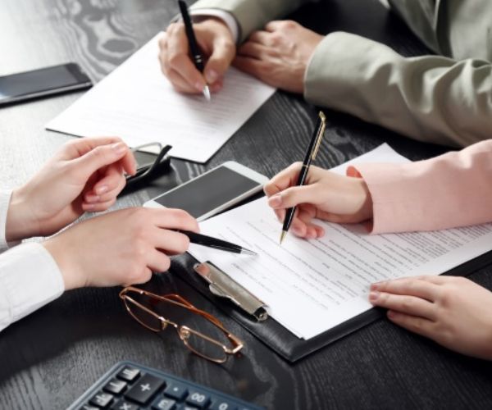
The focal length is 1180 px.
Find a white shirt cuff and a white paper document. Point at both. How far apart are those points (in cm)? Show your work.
White shirt cuff: pixel (219, 15), depth ≈ 155.3 cm
White paper document: pixel (162, 108), depth ≈ 144.7 cm
Gap in the image plane ≈ 14.6 cm
Depth gap = 155.3 - 144.7 = 10.6 cm
Total distance = √(gap in the image plane² + depth gap²) = √(14.6² + 10.6²) = 18.0 cm
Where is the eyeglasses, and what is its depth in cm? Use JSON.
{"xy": [175, 314], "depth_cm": 109.4}
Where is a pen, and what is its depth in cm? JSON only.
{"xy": [305, 168], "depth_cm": 120.0}
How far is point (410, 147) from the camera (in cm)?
132.0
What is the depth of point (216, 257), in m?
1.16
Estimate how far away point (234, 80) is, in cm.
150.6
